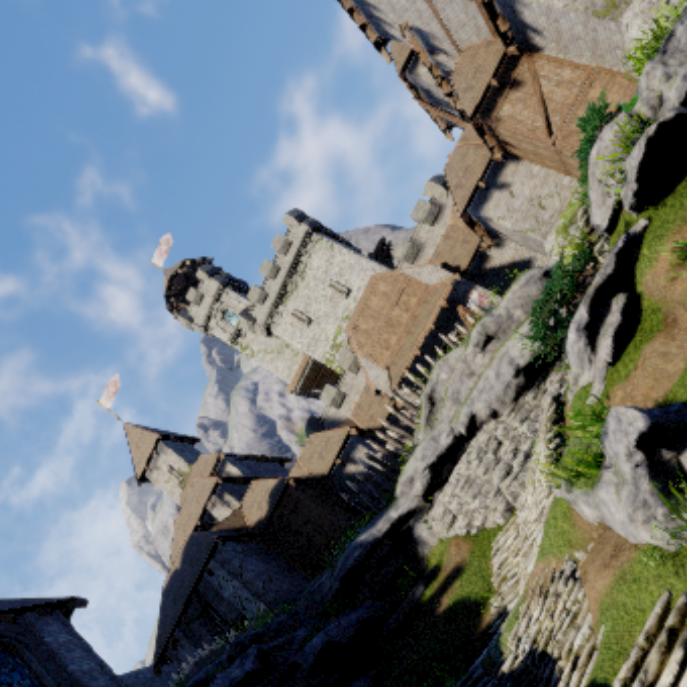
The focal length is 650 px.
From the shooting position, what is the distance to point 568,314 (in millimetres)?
14495

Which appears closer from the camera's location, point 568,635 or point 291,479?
point 568,635

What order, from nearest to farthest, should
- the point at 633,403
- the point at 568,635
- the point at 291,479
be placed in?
the point at 568,635, the point at 633,403, the point at 291,479

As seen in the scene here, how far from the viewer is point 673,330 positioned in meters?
11.4

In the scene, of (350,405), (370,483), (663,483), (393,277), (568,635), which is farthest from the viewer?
(350,405)

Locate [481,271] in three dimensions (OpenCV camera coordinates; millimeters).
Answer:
(7029, -3323, 33512)

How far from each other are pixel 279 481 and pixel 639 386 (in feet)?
69.4

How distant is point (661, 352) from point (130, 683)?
38406 millimetres

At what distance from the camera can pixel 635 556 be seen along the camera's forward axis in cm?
872

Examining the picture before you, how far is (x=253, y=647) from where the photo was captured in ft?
55.8

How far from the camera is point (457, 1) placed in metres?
27.9

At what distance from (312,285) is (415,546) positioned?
42.0 meters

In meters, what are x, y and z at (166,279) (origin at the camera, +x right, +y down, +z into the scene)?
(-18.91, -6.13, 72.62)

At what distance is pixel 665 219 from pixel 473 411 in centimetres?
878

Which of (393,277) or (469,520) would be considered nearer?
(469,520)

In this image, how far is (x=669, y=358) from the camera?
11149 millimetres

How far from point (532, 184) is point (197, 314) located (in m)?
46.7

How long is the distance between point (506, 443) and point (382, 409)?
15602mm

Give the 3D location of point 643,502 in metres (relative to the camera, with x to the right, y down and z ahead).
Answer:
(4.17, 2.22, 8.58)

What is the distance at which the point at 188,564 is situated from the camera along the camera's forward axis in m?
28.8

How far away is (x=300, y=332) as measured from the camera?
59964 mm

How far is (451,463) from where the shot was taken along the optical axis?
20.6 meters

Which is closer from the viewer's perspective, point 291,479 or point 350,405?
point 291,479
